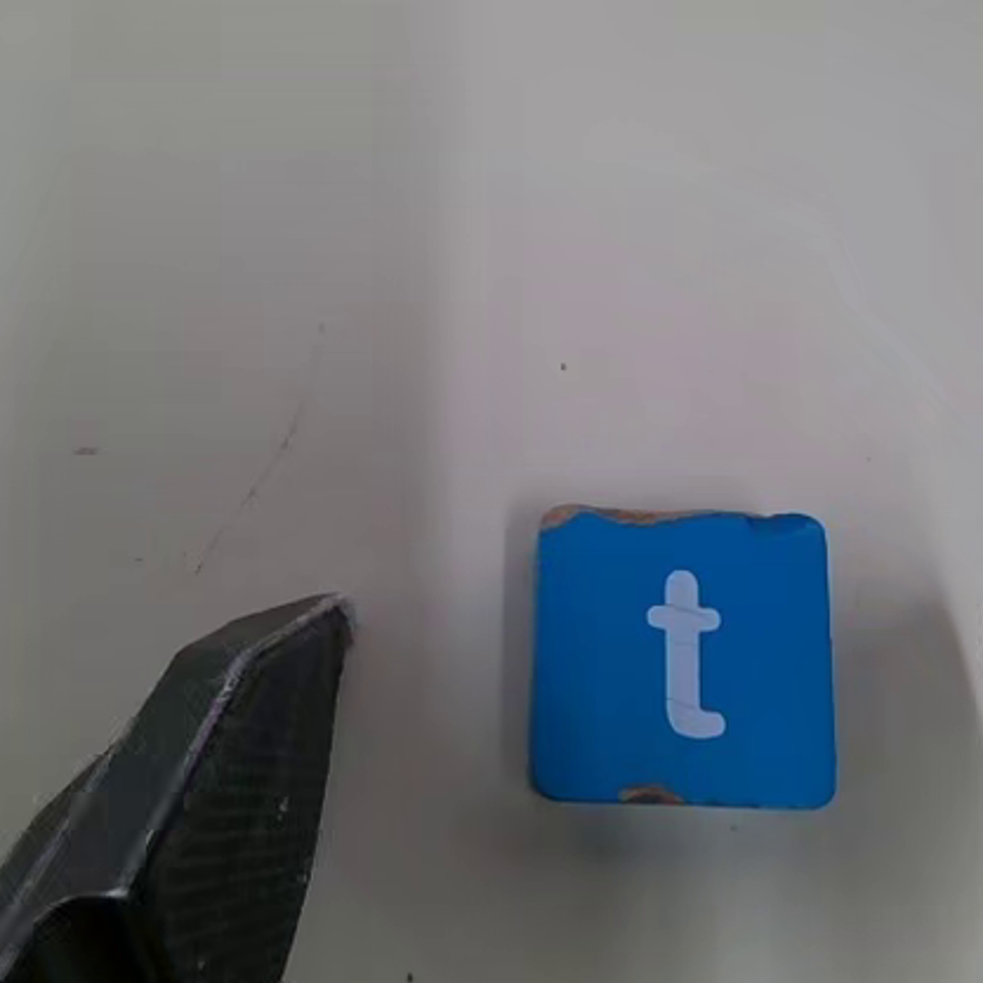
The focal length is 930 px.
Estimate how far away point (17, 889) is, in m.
0.06
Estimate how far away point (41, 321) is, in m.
0.11
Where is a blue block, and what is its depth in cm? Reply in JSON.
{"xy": [682, 630], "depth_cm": 9.8}
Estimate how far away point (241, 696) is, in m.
0.07
